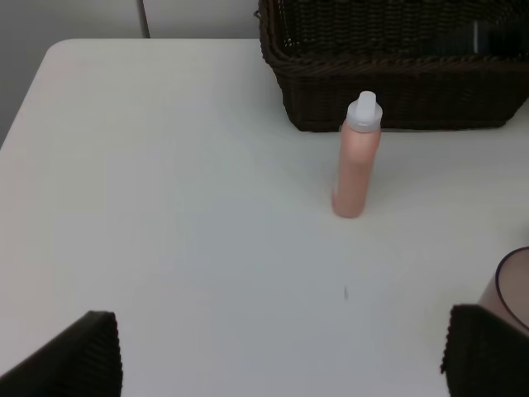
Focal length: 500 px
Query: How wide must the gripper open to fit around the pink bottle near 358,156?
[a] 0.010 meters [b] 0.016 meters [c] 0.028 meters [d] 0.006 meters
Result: [c] 0.028 meters
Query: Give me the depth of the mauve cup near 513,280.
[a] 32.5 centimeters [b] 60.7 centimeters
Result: [a] 32.5 centimeters
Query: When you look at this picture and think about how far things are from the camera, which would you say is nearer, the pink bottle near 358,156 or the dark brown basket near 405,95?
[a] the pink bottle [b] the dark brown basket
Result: [a] the pink bottle
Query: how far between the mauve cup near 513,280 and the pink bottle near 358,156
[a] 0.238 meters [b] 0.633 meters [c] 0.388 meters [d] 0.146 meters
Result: [d] 0.146 meters
